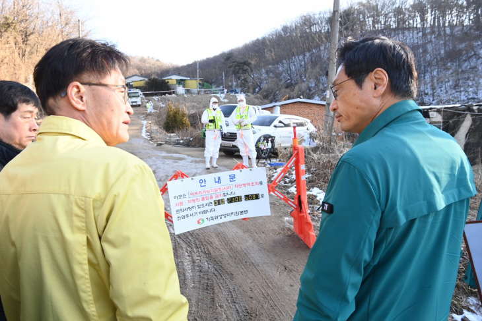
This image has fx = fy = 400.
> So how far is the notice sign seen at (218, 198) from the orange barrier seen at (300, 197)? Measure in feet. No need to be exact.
3 ft
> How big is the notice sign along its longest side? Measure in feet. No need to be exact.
4 ft
